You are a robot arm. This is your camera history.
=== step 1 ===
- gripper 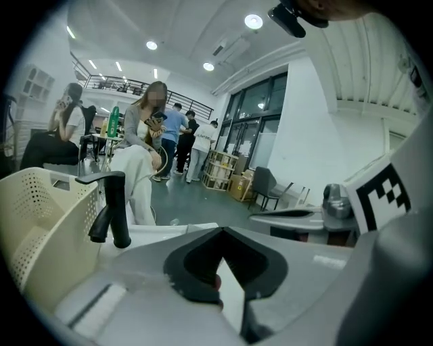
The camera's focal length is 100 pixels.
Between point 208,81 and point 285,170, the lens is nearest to point 285,170.
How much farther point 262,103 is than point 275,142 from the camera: 0.82 metres.
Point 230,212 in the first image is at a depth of 1.52 metres.
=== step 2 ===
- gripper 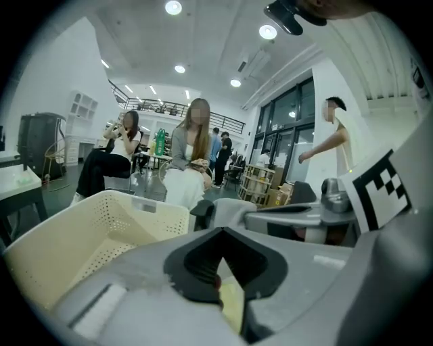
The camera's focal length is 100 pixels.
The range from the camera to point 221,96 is 4.89 metres.
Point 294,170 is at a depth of 2.64 metres.
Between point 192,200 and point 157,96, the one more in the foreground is point 192,200.
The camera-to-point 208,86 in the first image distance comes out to 4.57 metres.
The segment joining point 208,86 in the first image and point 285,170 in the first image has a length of 5.86 metres.
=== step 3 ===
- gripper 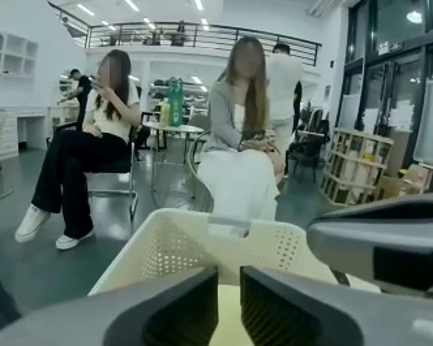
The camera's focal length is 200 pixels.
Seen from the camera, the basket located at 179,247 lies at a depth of 0.33 metres.
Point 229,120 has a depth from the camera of 0.90 metres.
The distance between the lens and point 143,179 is 2.17 metres.
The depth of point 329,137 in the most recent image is 4.04 metres.
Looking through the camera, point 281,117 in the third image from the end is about 2.12 metres away.
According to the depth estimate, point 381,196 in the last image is 1.81 metres from the camera.
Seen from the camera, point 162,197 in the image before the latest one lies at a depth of 1.49 metres.
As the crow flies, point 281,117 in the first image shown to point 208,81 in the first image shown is 4.50 metres.
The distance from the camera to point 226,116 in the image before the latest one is 5.38 metres.
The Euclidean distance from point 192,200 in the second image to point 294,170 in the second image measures 3.16 metres.
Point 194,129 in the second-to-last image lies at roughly 0.84 metres from the camera.
